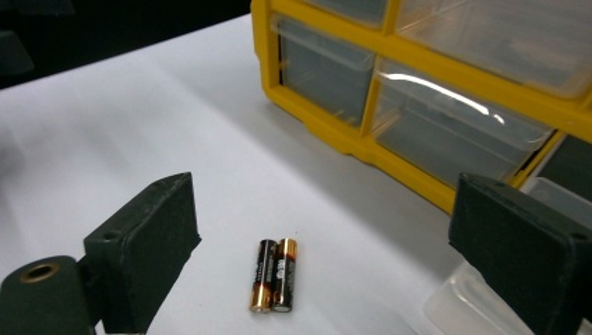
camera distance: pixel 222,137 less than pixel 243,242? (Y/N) N
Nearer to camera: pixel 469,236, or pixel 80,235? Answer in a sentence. Pixel 469,236 is nearer the lens.
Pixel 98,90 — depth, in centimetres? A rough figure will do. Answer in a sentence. That's 38 cm.
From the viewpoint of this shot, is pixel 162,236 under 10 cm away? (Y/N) Y
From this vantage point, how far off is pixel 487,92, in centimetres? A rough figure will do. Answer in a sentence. The depth is 18 cm.
